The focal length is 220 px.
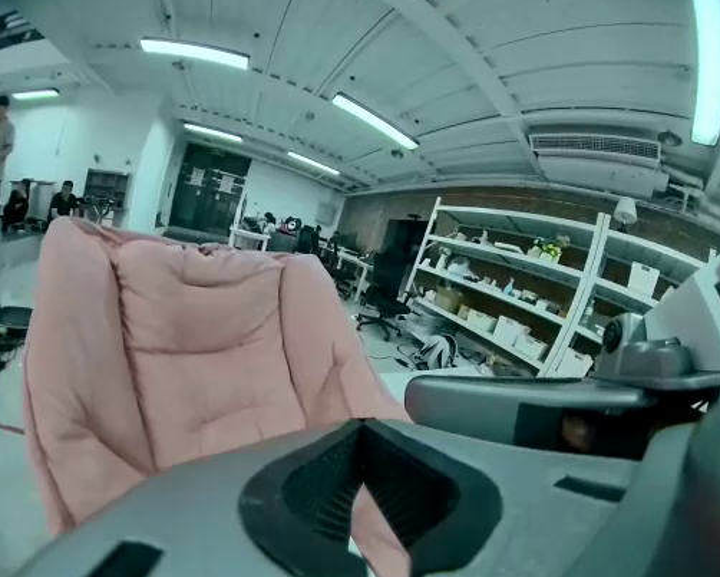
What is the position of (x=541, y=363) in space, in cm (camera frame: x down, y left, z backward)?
(62.7, -162.8, -152.6)

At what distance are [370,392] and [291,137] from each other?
5.343 meters

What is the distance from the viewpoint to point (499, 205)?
2.741m

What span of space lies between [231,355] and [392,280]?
8.844ft

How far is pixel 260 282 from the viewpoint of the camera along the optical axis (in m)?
0.483

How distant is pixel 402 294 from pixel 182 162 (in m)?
5.848

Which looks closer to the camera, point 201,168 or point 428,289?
point 428,289

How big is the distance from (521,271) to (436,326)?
4.149ft

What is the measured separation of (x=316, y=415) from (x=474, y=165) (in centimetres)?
404.4

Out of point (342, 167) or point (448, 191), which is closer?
point (448, 191)

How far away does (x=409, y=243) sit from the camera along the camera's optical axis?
11.421 feet

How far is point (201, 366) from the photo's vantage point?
35.8cm

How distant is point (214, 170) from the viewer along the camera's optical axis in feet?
14.490

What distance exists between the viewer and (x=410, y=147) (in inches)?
106.81

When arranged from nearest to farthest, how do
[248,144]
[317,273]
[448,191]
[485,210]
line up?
[317,273]
[485,210]
[448,191]
[248,144]

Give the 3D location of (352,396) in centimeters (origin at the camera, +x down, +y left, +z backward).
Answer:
(25.0, 1.8, -46.1)

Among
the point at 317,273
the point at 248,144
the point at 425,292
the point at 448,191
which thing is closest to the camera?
the point at 317,273

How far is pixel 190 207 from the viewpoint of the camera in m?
4.275

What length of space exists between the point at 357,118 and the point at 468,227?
236.1cm

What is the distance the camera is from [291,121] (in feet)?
11.407

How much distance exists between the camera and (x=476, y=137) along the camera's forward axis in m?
2.410

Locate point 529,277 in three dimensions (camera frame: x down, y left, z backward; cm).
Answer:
(-17.6, -201.1, -220.9)

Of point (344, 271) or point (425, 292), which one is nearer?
point (425, 292)
